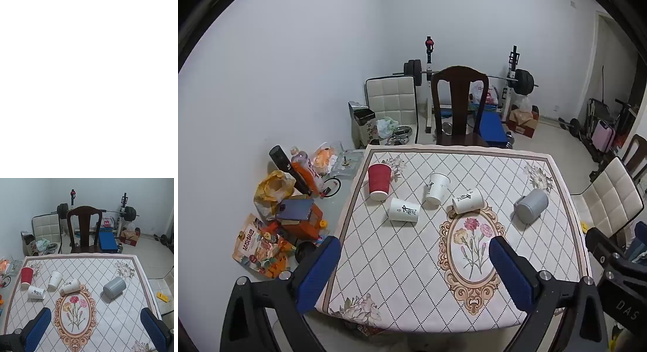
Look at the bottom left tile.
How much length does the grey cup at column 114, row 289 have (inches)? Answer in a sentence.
End to end, the grey cup at column 114, row 289 spans about 4.8 in.

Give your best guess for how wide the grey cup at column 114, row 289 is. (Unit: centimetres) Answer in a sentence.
For the grey cup at column 114, row 289, the width is 8.3 cm.

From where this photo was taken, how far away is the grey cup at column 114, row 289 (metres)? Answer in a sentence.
From where the picture was taken, the grey cup at column 114, row 289 is about 0.519 m away.

